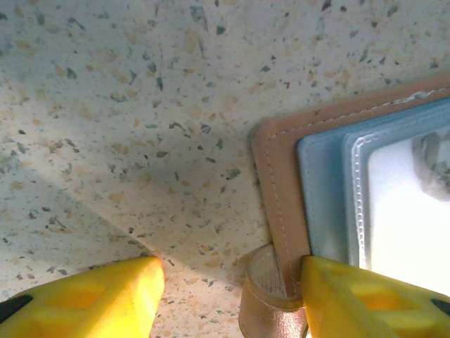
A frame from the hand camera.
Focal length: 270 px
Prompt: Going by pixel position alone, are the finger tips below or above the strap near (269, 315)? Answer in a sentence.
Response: The finger tips appear above the strap near (269, 315) in the picture.

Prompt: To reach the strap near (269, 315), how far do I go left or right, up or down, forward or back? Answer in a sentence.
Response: In the end effector's own frame, reaching the strap near (269, 315) takes a move of 0.013 m to the right, 0.009 m down and 0.011 m back.

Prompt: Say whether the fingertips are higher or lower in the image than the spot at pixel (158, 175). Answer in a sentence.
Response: In the image, the fingertips appear lower than the spot at pixel (158, 175).

